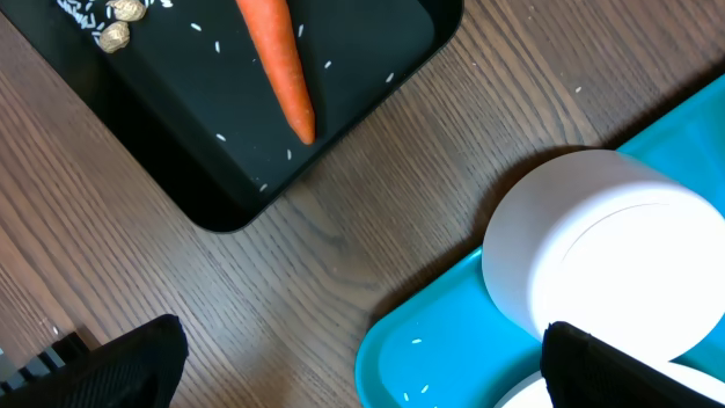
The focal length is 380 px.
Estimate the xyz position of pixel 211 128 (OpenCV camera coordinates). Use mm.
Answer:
(-96, -48, 238)

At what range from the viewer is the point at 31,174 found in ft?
0.848

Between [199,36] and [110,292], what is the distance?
0.613 ft

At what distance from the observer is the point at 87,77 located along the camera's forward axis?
0.779 feet

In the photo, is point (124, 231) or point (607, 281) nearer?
point (607, 281)

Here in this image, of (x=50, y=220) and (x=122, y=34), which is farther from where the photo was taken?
(x=50, y=220)

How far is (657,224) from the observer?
16.3 cm

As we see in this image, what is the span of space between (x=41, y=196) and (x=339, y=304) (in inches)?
8.68

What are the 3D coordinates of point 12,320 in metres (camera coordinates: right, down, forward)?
(-0.258, 0.086, 0.276)

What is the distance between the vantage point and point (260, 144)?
0.777 ft

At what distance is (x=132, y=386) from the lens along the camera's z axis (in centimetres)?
7.6

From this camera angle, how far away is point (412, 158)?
0.764 ft

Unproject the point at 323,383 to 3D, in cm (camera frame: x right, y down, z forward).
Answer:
(-2.7, 12.4, 26.0)

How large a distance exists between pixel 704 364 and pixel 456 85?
0.230 m

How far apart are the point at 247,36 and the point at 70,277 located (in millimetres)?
211

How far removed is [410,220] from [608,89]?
0.455ft

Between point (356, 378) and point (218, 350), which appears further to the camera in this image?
point (218, 350)

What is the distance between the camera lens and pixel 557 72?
0.713 feet

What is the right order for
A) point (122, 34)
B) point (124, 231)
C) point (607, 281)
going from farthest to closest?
1. point (124, 231)
2. point (122, 34)
3. point (607, 281)

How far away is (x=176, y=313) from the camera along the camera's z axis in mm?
263

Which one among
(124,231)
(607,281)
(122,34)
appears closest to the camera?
(607,281)

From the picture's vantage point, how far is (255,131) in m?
0.236
